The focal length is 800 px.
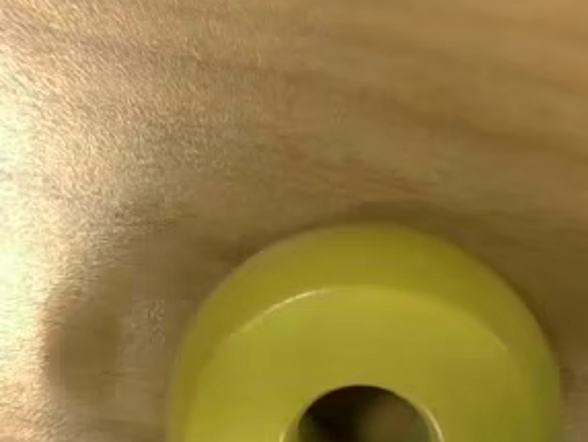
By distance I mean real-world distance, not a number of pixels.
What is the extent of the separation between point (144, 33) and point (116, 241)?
28 millimetres

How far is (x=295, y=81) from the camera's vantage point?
103mm

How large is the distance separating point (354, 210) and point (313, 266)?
1.7 centimetres

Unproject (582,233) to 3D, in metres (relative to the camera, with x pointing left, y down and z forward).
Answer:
(-0.038, 0.002, 0.105)

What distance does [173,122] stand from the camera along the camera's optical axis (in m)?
0.106

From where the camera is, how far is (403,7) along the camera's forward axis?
10.0 centimetres

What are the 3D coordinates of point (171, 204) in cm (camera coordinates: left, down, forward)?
(1.6, -0.2, 10.8)

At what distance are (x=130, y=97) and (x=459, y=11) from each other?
0.145ft

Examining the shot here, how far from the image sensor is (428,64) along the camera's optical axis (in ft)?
0.333

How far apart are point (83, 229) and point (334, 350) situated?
0.041m

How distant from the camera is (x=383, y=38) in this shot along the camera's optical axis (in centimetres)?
10.1

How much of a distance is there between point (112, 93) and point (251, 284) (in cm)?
3.3

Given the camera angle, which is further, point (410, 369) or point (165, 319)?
point (165, 319)

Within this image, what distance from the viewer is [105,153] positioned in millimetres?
107

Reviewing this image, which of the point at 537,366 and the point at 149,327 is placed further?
the point at 149,327

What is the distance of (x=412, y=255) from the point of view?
9.3 centimetres

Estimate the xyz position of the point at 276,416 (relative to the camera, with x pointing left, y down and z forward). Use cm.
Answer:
(0.2, 2.2, 9.2)

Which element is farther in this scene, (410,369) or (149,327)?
(149,327)

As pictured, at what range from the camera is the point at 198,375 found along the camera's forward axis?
0.093 meters

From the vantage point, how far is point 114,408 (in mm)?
116
